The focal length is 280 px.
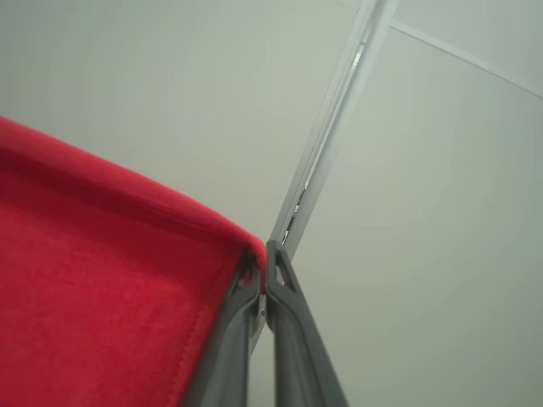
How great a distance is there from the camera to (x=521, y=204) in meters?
0.640

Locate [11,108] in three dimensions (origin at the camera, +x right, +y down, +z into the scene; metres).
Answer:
(-0.632, -0.232, 0.659)

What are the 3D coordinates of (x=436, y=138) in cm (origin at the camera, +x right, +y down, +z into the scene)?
(35.5, -13.8, 62.4)

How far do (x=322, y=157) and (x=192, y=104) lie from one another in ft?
1.063

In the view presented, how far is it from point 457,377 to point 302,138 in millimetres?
718

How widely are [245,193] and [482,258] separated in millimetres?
584

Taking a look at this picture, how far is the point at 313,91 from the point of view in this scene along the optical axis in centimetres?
64.4

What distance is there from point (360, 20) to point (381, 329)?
2.292 ft

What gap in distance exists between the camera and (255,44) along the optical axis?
64.0cm

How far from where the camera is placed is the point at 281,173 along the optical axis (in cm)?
67.4

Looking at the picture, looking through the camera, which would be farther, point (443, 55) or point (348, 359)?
point (348, 359)

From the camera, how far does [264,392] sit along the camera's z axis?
69.4 cm

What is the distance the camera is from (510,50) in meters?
0.601

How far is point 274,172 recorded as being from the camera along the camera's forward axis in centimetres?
67.4

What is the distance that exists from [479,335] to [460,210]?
1.054 feet

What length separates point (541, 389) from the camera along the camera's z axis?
678mm

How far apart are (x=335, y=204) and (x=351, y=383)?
0.472m

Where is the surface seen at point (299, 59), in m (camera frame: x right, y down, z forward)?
(0.060, -0.314, 0.640)

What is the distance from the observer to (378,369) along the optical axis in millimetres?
695

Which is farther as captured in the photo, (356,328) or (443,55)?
(356,328)
